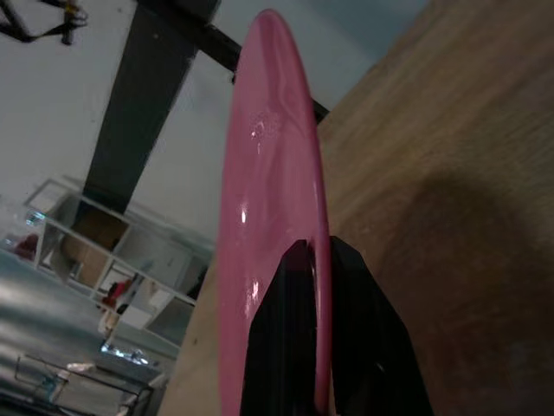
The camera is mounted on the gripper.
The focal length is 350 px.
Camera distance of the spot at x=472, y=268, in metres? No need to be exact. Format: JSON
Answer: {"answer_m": 0.17}
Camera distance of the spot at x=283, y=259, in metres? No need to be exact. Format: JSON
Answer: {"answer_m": 0.09}
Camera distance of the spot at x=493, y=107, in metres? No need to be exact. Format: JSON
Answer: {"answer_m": 0.21}
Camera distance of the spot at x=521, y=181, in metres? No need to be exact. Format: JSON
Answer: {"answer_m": 0.17}
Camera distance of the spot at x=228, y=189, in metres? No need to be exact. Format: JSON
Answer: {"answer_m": 0.23}
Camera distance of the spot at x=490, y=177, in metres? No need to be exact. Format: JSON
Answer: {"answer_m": 0.19}
